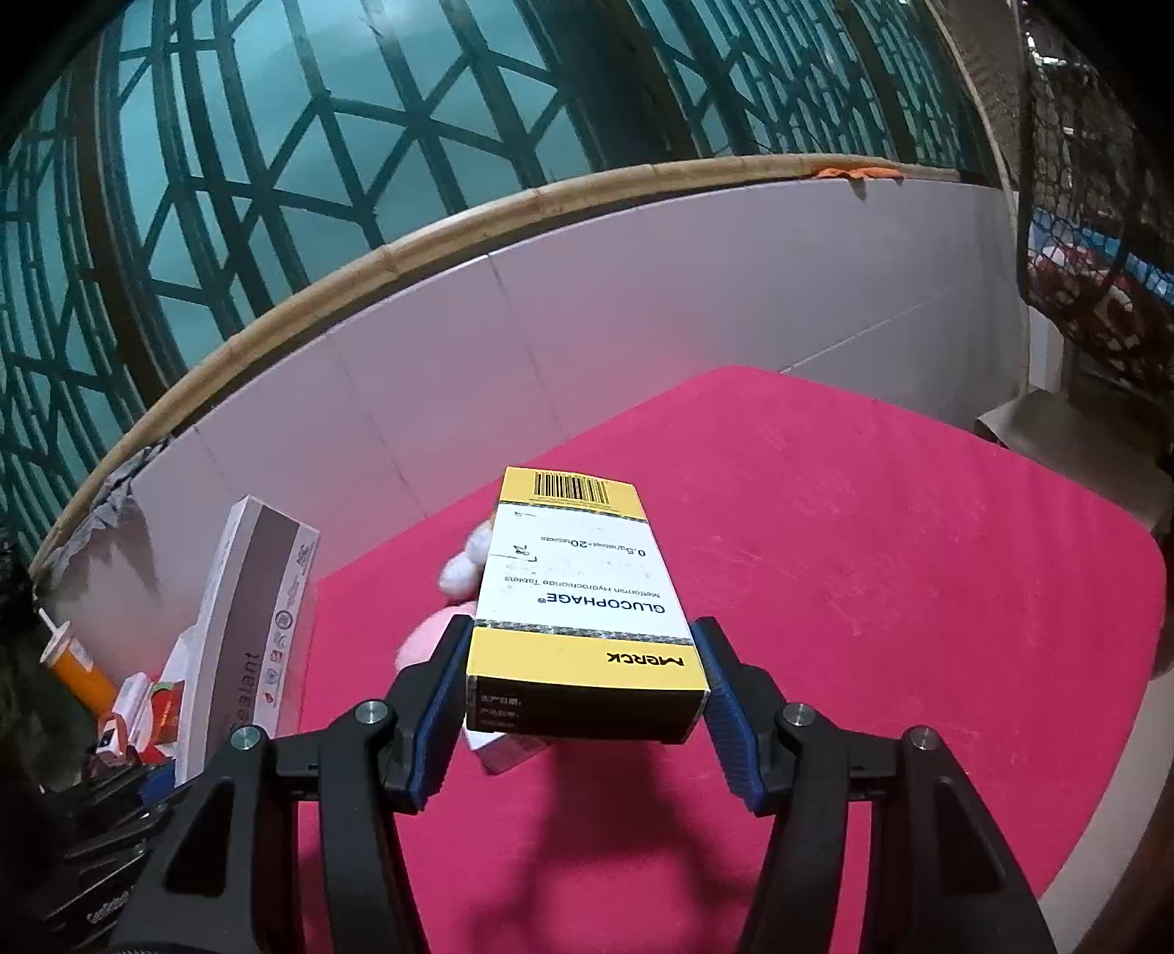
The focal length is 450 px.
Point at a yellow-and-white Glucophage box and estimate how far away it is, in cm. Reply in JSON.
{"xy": [580, 595], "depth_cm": 11.7}
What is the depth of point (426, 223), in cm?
57.5
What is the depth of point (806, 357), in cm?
64.4
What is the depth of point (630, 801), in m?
0.190
